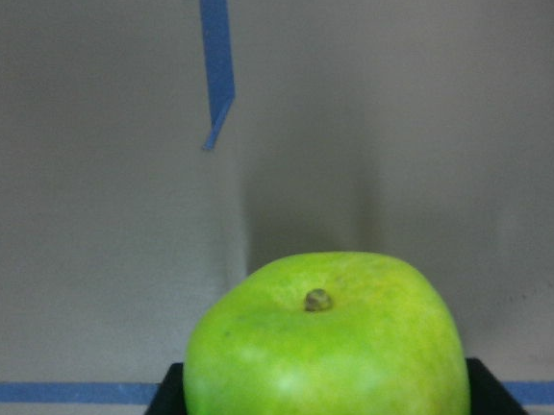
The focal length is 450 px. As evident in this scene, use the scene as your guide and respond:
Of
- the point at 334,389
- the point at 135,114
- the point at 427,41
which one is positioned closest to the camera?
the point at 334,389

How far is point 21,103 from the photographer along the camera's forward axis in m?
0.177

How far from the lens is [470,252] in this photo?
0.158 meters

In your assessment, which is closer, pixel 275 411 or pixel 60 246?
pixel 275 411

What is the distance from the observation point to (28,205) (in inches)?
7.24

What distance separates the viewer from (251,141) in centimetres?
16.5

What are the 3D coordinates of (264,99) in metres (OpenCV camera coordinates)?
(-0.004, -0.039, 0.161)

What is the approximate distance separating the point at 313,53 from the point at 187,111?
0.051 metres

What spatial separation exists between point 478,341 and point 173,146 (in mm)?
135

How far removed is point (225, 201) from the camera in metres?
0.170

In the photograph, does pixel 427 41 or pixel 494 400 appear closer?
pixel 494 400

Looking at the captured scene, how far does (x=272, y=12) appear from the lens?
0.156 m

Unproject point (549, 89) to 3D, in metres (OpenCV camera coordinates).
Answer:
(0.090, -0.039, 0.146)

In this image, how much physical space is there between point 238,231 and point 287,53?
0.068 m

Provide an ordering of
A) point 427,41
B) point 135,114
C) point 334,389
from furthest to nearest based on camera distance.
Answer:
point 135,114
point 427,41
point 334,389

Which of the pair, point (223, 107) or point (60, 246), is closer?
point (223, 107)

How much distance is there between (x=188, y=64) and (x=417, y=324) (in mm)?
118

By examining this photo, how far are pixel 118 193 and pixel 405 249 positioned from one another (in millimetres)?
111

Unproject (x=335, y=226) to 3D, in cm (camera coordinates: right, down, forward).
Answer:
(2.2, 0.7, 16.5)

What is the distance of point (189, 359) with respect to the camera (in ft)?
0.428

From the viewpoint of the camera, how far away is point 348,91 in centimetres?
15.6

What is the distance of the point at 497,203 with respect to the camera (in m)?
0.154

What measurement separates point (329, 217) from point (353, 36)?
64 mm
